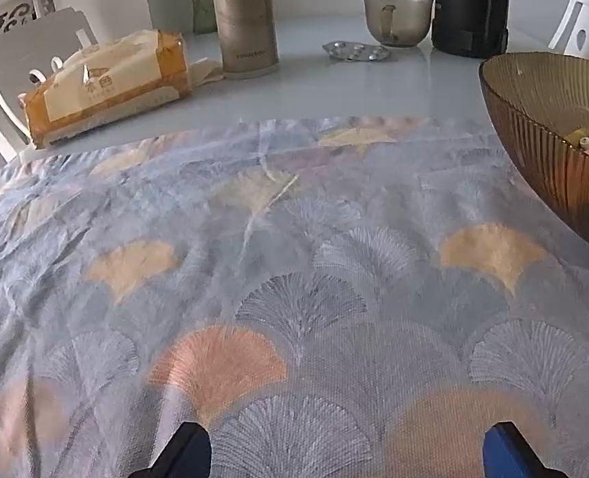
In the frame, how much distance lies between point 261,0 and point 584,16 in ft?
2.227

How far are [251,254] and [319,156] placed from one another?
10.5cm

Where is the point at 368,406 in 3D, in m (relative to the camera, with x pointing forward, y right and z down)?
(0.137, 0.025, 0.058)

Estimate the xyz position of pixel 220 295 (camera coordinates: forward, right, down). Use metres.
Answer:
(0.191, -0.034, 0.026)

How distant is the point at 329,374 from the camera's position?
150 mm

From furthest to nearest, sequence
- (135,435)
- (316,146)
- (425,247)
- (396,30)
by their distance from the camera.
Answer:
(396,30) → (316,146) → (425,247) → (135,435)

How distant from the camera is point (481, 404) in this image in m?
0.130

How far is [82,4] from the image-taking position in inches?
29.26

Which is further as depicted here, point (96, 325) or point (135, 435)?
point (96, 325)

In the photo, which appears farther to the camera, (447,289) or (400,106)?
(400,106)

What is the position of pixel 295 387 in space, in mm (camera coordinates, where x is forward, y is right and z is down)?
(148, 0, 54)

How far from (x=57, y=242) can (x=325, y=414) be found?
0.700 feet

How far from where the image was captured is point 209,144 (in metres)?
0.325

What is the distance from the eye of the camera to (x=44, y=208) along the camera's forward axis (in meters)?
0.291

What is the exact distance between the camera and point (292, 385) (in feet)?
0.487

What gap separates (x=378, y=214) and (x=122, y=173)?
7.93 inches

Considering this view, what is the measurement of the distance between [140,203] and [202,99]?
208mm

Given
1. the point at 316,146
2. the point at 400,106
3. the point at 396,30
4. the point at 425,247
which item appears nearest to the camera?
the point at 425,247

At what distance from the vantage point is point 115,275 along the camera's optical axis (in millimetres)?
214

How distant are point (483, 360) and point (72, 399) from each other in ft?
0.565

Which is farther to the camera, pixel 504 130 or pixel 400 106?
pixel 400 106

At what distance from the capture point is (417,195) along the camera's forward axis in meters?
0.237

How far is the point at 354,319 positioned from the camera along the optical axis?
17.0 cm
